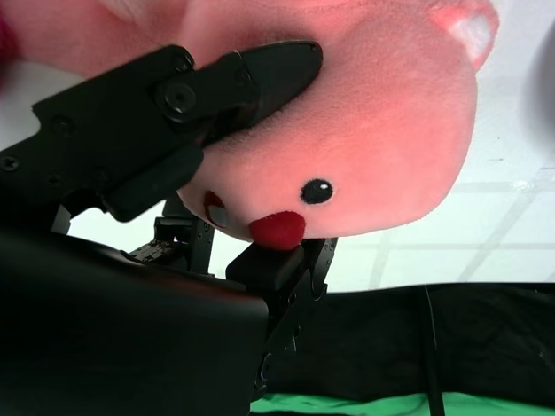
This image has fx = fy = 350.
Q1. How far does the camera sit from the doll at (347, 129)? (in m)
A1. Depth: 0.093 m.

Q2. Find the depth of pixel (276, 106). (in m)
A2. That's 0.090 m.

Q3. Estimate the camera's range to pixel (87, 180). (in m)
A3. Depth: 0.066 m.

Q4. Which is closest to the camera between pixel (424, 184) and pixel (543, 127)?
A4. Pixel (424, 184) is closest.

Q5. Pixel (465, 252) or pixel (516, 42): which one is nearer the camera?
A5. Closer: pixel (516, 42)

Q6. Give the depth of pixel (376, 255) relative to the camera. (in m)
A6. Its depth is about 0.346 m.

